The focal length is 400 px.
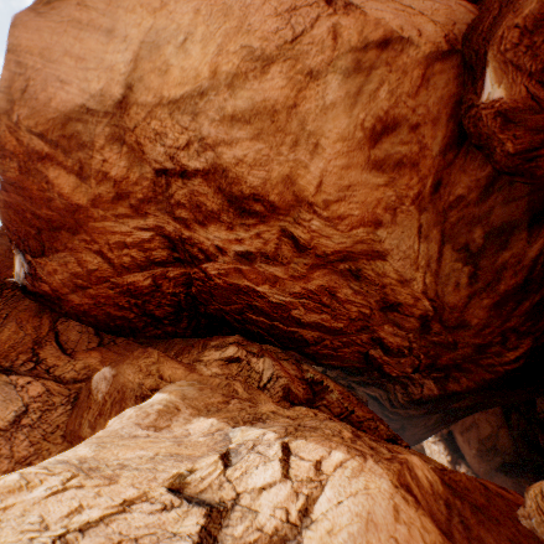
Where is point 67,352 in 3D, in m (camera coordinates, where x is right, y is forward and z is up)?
(-9.23, 17.60, -3.69)

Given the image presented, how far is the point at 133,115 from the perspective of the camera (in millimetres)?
12151

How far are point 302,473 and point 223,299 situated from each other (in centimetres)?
1137

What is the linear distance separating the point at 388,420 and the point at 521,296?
10620 millimetres

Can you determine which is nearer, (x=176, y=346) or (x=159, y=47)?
(x=159, y=47)

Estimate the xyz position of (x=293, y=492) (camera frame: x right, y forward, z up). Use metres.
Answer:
(0.31, 5.61, -3.25)

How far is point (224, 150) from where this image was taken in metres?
12.1

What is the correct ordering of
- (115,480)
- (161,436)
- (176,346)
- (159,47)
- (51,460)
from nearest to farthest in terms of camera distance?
(115,480) → (51,460) → (161,436) → (159,47) → (176,346)

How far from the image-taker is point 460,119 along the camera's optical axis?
1307 cm

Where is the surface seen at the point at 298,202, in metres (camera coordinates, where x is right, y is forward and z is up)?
(0.81, 12.60, 2.12)

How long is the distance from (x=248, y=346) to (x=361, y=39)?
11832 mm

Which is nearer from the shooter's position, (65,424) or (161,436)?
(161,436)

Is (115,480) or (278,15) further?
(278,15)

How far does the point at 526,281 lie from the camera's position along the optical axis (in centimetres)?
1337

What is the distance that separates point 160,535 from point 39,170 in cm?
1242

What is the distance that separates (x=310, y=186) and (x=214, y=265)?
5070 millimetres

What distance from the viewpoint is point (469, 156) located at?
13.1 metres

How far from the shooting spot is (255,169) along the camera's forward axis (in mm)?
12227

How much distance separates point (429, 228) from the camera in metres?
13.1

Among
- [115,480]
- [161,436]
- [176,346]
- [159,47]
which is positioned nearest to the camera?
[115,480]

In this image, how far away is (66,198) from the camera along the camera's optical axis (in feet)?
45.8

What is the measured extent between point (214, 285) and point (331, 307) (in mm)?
4806

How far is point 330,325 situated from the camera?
15.8 meters
